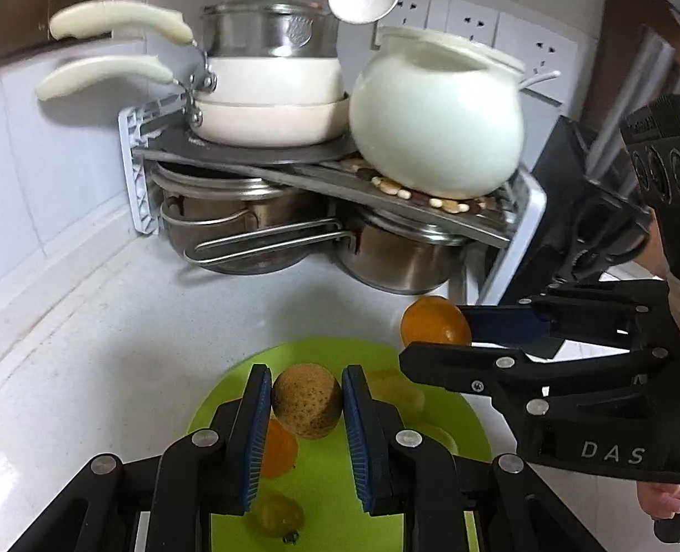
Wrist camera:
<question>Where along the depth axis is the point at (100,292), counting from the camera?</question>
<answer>29.6 centimetres</answer>
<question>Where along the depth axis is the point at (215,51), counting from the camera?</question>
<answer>24.9 centimetres</answer>
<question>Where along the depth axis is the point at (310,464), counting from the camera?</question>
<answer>20.7 centimetres</answer>
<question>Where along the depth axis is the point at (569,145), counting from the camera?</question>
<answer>23.2 centimetres</answer>
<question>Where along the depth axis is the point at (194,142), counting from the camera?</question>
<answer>29.3 centimetres</answer>
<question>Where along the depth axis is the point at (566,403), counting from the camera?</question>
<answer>7.5 centimetres</answer>
